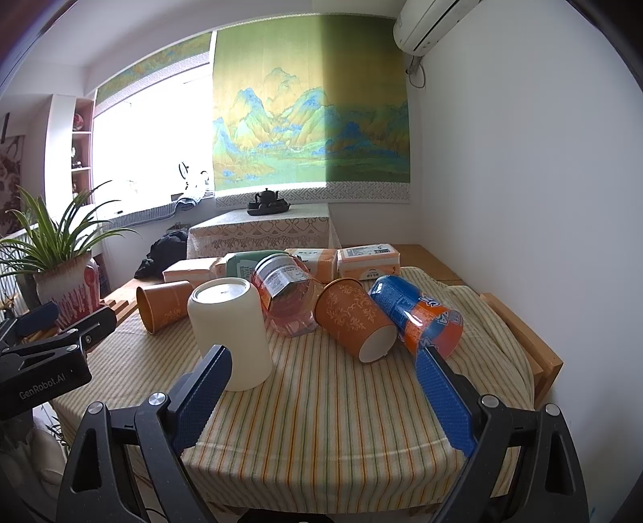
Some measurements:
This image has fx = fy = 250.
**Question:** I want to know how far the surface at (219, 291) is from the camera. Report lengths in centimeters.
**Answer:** 21.8 cm.

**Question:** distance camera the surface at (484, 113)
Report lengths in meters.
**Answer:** 0.767 m, roughly.

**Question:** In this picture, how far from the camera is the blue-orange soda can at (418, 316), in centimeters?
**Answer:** Roughly 23.4 cm.

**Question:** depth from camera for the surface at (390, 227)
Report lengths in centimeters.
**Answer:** The camera is 181.0 cm from the surface at (390, 227).

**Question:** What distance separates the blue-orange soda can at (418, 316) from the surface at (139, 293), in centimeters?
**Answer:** They're about 38.2 cm apart.

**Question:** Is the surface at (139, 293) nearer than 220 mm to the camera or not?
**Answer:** nope

